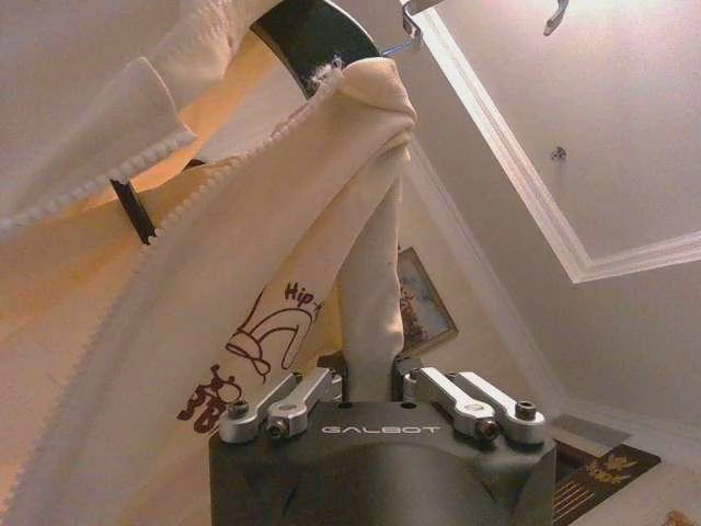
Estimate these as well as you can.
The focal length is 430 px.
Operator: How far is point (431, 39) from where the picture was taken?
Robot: ~108.0 in
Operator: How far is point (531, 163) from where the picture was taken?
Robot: ~106.3 in
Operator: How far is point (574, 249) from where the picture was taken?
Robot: ~105.3 in
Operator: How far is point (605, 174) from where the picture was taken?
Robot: ~87.0 in
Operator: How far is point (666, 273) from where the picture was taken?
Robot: ~79.1 in
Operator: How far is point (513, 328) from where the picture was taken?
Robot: ~143.5 in
